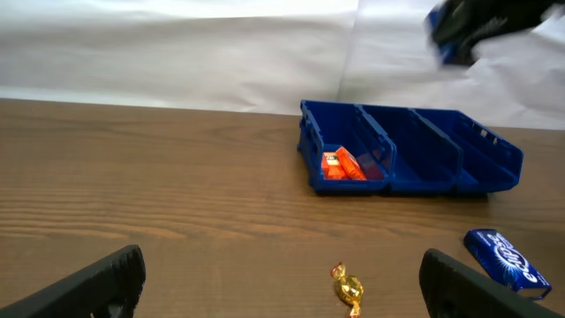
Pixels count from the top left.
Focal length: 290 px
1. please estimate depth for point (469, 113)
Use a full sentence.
Point (469, 113) is at a depth of 65.7 cm.
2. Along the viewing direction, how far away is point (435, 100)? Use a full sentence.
Point (435, 100) sits 63.1 cm from the camera.
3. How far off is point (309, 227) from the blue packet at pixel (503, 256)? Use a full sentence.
Between the blue packet at pixel (503, 256) and point (309, 227), the distance is 20.8 cm.
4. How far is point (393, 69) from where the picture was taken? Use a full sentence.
Relative to the camera, point (393, 69) sits at a depth of 58.3 cm.
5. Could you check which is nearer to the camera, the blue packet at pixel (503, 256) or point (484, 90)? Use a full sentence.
Of the two, the blue packet at pixel (503, 256) and point (484, 90), the one nearest the camera is the blue packet at pixel (503, 256).
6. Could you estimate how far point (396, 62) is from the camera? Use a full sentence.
Looking through the camera, point (396, 62) is about 57.6 cm away.
